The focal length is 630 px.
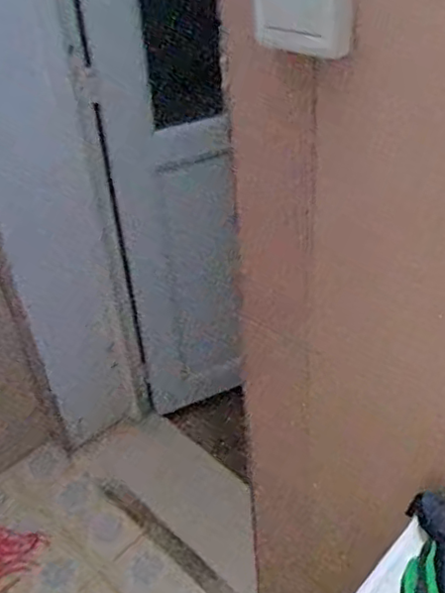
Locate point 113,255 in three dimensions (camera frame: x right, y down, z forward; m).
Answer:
(-0.255, -0.097, 1.486)

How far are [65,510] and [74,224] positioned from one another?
762mm

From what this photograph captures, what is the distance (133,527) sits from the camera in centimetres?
161.6

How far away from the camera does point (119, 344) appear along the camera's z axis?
1715 millimetres

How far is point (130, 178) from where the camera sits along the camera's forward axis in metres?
1.37

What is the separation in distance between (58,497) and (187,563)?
38.3 cm

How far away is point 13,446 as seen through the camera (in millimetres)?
1642

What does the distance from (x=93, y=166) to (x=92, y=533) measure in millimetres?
919

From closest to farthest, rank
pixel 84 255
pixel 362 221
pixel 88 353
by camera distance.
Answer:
pixel 362 221 < pixel 84 255 < pixel 88 353

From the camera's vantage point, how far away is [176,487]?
5.385 feet

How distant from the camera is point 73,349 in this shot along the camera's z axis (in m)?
1.66

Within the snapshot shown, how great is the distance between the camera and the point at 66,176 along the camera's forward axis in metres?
1.27

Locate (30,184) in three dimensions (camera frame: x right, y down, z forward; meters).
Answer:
(-0.361, -0.210, 1.199)

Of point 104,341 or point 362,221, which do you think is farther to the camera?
point 104,341

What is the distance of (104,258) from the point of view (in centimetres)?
148.9

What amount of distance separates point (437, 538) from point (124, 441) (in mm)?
1237

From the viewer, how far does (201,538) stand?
5.139 feet

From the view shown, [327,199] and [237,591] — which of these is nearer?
[327,199]

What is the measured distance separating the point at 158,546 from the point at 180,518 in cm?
8.5

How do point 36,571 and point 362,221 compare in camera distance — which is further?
point 36,571

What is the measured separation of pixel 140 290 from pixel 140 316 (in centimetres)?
10.4

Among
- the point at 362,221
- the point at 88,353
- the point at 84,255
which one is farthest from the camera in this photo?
the point at 88,353

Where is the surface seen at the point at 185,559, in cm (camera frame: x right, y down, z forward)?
(-8.8, 63.7, 154.6)
